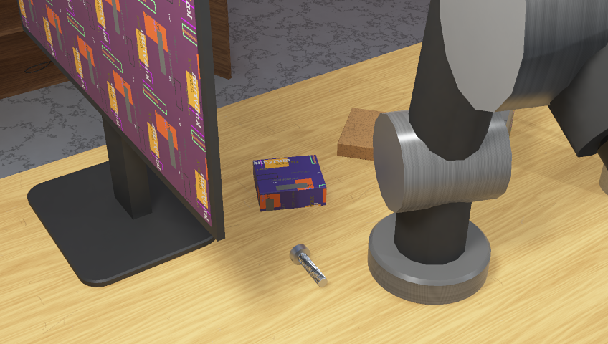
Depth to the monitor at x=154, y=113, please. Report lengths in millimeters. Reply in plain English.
Approximately 771 millimetres.
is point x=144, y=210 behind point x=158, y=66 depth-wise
Yep.
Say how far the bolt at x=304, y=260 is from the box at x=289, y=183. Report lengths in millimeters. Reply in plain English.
My estimate is 132 millimetres.
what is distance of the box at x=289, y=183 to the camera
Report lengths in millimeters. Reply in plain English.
1016 millimetres.
